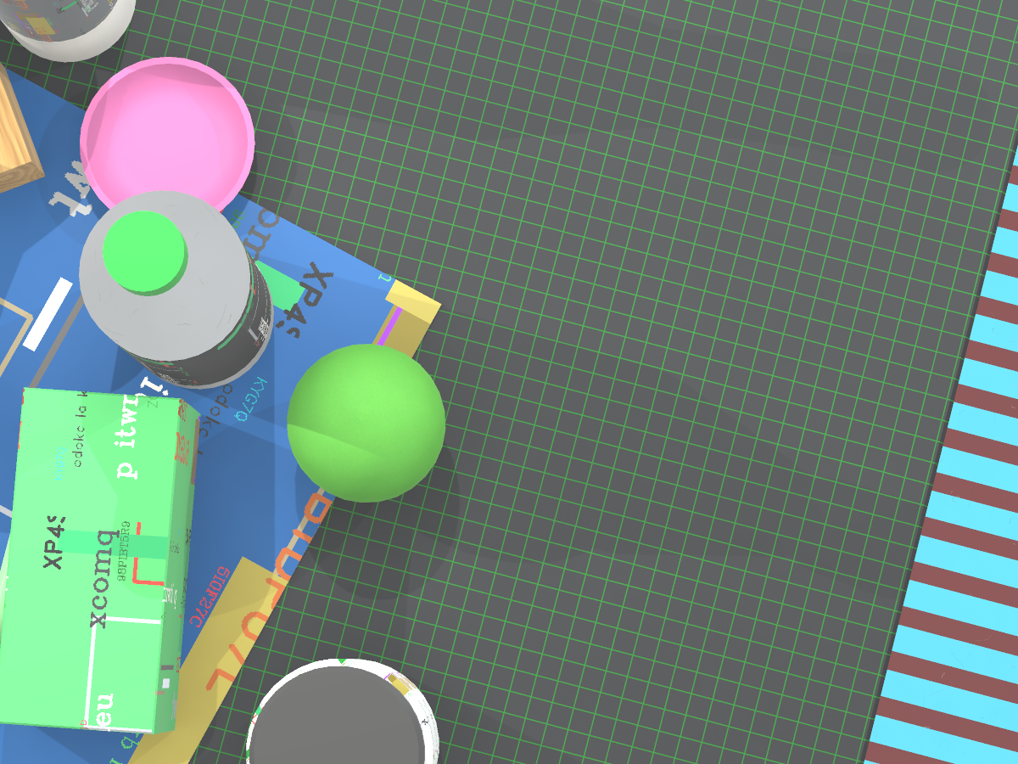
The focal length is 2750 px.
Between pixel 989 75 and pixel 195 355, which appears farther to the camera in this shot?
pixel 989 75

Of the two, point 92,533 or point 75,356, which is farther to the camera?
point 75,356

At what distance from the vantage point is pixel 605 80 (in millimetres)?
1208

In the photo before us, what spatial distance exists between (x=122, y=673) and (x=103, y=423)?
0.10 meters

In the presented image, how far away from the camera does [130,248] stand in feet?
3.32

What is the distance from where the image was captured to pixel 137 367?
119.3 centimetres

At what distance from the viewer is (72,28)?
1153 mm

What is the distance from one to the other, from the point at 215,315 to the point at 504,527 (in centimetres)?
19.2

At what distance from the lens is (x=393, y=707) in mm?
1059

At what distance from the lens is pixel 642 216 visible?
1.20m

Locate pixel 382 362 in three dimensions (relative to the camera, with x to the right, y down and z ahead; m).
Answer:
(-0.052, -0.008, 1.137)

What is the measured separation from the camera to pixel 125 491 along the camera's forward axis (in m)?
1.12

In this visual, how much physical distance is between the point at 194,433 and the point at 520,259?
0.16 meters

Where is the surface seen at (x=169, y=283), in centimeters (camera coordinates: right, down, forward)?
(-12.5, -3.6, 101.3)

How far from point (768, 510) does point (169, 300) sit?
11.71 inches

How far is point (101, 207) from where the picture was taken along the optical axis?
1.20 m

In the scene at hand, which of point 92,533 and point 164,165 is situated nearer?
point 92,533

